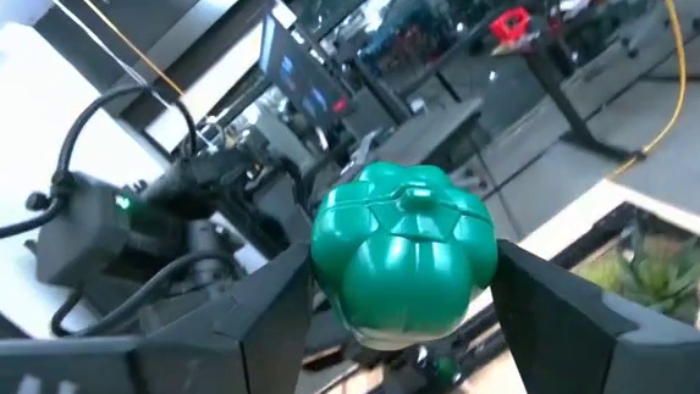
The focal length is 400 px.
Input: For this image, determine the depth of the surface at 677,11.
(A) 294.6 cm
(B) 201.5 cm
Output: A
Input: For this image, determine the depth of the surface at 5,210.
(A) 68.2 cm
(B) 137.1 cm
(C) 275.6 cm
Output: C
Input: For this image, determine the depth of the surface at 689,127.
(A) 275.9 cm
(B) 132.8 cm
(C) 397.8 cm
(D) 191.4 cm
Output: D
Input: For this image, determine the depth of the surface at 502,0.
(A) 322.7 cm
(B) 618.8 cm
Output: A
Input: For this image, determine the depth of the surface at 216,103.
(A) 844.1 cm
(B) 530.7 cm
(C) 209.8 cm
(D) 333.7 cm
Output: D
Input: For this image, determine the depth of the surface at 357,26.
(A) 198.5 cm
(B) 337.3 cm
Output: B
